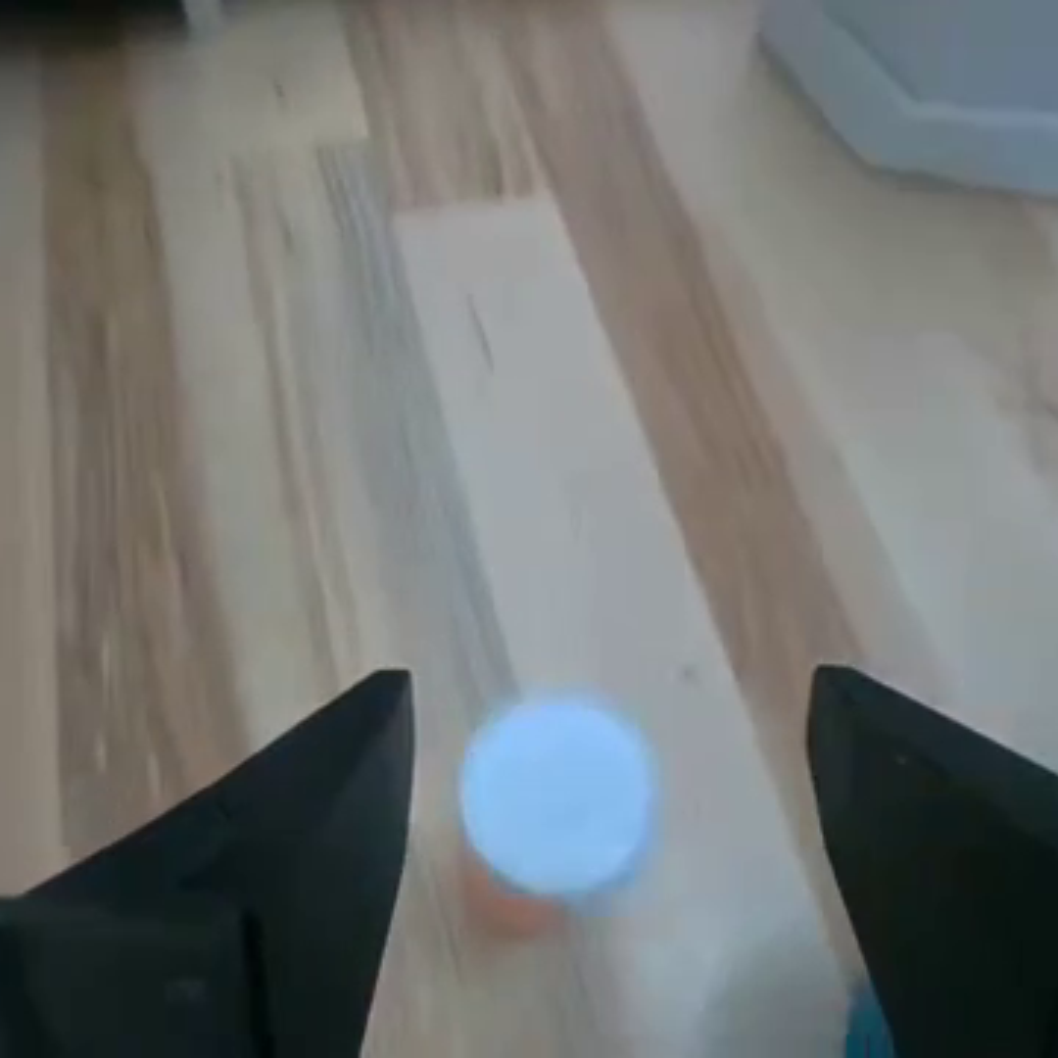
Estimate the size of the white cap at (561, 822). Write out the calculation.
Physical size ≈ 2.5 cm
Edge pixels: (547, 697), (570, 901)
Size in pixels = √((570 − 547)² + (901 − 697)²) = 205 px
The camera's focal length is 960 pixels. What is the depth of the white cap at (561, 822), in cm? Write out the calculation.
Depth = focal length × physical size ÷ size in pixels = 960 × 2.5 ÷ 205 = 11.7 cm
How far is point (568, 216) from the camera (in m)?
0.26
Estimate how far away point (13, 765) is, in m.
0.18
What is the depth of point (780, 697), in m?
0.20
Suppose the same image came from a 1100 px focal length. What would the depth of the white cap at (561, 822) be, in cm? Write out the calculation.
Depth = focal length × physical size ÷ size in pixels = 1100 × 2.5 ÷ 205 = 13.4 cm
